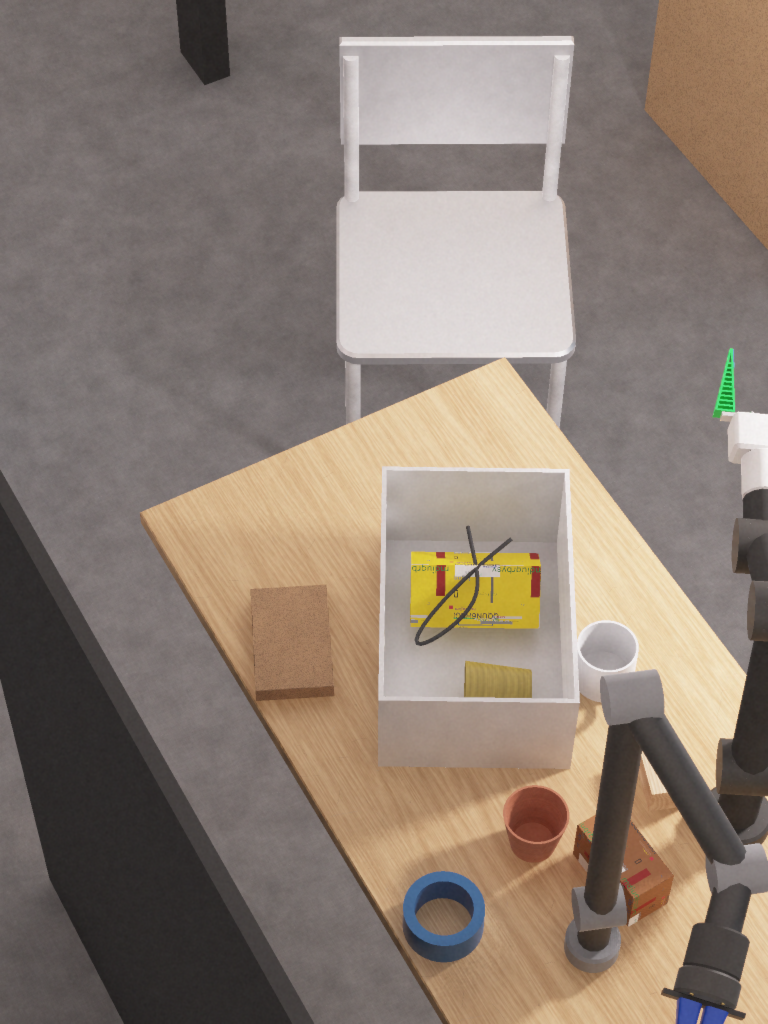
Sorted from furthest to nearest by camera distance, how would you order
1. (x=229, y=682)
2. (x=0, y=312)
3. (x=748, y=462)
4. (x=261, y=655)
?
(x=0, y=312) > (x=229, y=682) > (x=261, y=655) > (x=748, y=462)

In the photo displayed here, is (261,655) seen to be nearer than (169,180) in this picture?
Yes

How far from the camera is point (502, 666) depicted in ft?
10.096

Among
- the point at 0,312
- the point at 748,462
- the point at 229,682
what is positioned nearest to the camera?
the point at 748,462

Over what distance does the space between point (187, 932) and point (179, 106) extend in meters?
2.810

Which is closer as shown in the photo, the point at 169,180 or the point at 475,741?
the point at 475,741

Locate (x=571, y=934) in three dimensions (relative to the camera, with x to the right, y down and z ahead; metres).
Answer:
(0.238, 0.537, 2.872)

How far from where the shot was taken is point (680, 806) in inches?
96.74

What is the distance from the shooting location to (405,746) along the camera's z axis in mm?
3012

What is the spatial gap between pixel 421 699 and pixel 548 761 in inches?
9.05

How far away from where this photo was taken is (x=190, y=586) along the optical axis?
10.589 feet

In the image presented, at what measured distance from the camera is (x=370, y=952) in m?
3.916

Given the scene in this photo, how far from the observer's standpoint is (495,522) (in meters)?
3.236

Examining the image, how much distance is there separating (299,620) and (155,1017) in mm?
686

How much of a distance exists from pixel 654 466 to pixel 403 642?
1496 millimetres

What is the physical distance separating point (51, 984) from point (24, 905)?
6.32 inches

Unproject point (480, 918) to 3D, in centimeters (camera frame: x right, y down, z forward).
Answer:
(12.2, 51.6, 287.0)

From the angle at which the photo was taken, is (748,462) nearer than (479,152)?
Yes

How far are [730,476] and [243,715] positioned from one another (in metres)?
1.108

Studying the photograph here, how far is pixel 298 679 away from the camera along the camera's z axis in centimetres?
310.4

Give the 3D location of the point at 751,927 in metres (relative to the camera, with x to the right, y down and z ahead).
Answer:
(0.474, 0.536, 2.917)

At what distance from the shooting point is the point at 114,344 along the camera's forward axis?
186.20 inches

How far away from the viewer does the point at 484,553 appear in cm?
317.0
